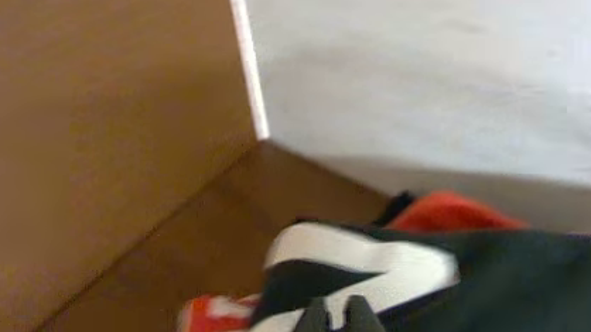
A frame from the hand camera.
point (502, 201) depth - 0.321 m
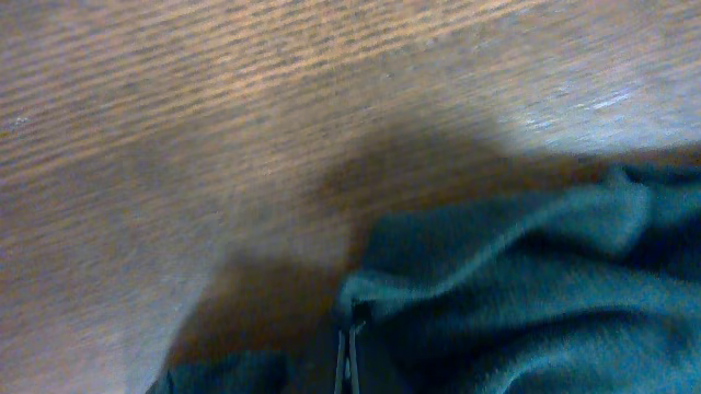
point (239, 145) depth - 0.103 m
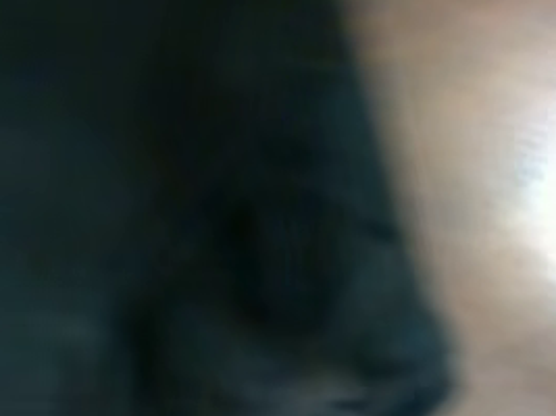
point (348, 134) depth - 0.200 m
